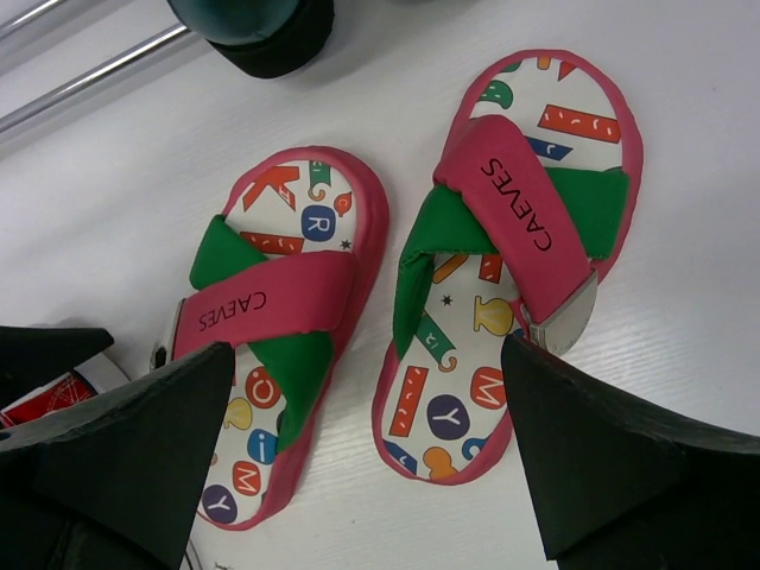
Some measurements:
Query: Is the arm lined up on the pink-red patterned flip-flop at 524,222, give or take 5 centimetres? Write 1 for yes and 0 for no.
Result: 0
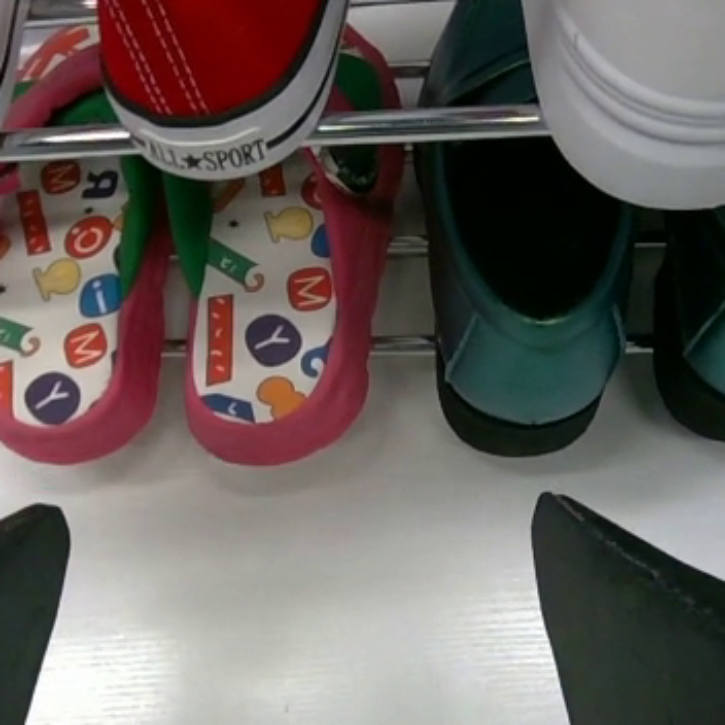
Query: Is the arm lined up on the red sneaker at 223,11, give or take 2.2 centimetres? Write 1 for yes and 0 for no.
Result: 0
